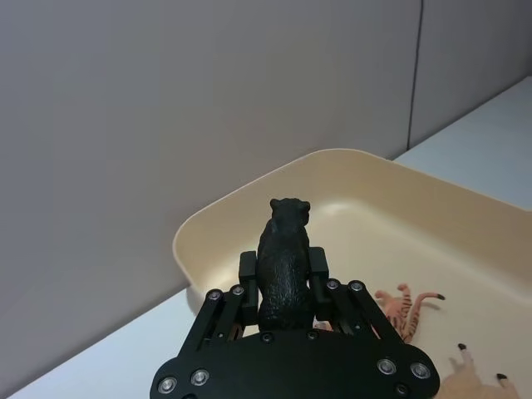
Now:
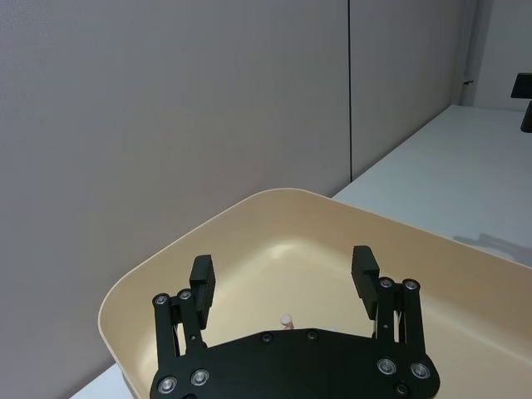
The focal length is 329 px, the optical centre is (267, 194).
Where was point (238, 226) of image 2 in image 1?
[297, 181]
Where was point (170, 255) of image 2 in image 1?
[237, 200]
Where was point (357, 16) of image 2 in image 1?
out of view
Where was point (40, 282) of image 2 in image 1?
[131, 210]
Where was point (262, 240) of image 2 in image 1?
[318, 197]
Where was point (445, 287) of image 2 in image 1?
[503, 251]
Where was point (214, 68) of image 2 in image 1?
[288, 24]
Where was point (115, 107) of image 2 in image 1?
[200, 57]
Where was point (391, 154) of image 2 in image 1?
[453, 125]
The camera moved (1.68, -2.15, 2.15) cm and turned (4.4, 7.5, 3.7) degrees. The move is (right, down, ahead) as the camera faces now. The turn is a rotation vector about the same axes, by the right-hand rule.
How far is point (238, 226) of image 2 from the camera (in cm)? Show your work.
Same point in image 1: (297, 181)
Lens distortion: small
Without the rotation = (297, 181) rotated by (-4.4, -7.5, -3.7) degrees = (254, 206)
Disparity in y = 206 - 226 = -20 px
Pixels from centre = 206 - 194 = 12 px
Depth = (focal length * move down - pixels from centre * move ahead) / disparity = (329 * (-2.15) - 12 * 2.15) / (-20) = (-707.35 - 25.8) / (-20) = -733.15 / (-20) = 36.7 cm
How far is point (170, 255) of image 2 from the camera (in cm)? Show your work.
Same point in image 1: (237, 200)
Lens distortion: small
Without the rotation = (237, 200) rotated by (-4.4, -7.5, -3.7) degrees = (194, 229)
Disparity in y = 229 - 255 = -26 px
Pixels from centre = 229 - 194 = 35 px
Depth = (focal length * move down - pixels from centre * move ahead) / disparity = (329 * (-2.15) - 35 * 2.15) / (-26) = (-707.35 - 75.25) / (-26) = -782.6 / (-26) = 30.1 cm
